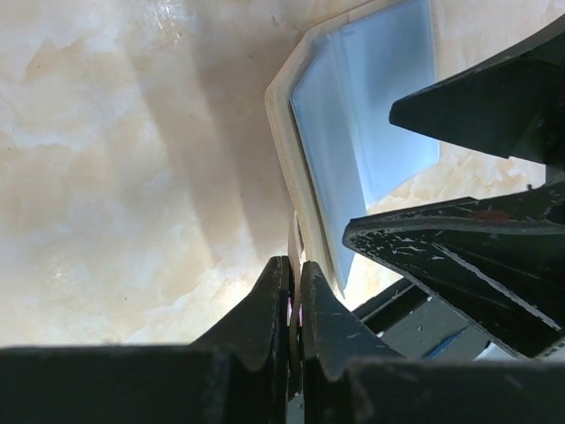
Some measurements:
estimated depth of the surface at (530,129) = 19.2 cm
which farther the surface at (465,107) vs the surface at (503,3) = the surface at (503,3)
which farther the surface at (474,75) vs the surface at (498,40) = the surface at (498,40)
